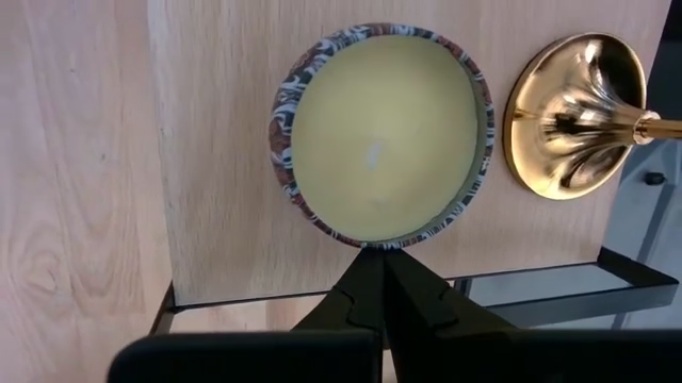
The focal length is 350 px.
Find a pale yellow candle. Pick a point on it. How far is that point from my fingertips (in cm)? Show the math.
Where the fingertips would meet: at (375, 255), depth ≈ 11.0 cm
Pale yellow candle: at (385, 133), depth ≈ 9.3 cm
Ahead = object depth - fingertip depth = 9.3 - 11.0 = -1.7 cm
Right of the fingertips ≈ 0.1 cm
Down from the fingertips ≈ -3.6 cm
Straight-line distance = sqrt(ahead^2 + right^2 + down^2) = sqrt((-1.7)^2 + 0.1^2 + (-3.6)^2) = 4.0 cm
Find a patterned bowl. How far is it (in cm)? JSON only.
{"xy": [348, 36], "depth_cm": 7.7}
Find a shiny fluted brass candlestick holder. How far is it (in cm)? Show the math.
Pixel: (577, 117)
Edge pixels: (506, 156), (643, 75)
Apparent size = sqrt((643 - 506)^2 + (156 - 75)^2) = 159 px
Actual size ≈ 6.4 cm
Distance from the camera = focal length * actual size / apparent size = 350 * 6.4 / 159 = 14.1 cm
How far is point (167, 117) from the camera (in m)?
0.10
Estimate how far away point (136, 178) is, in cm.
24.1
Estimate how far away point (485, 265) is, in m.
0.16
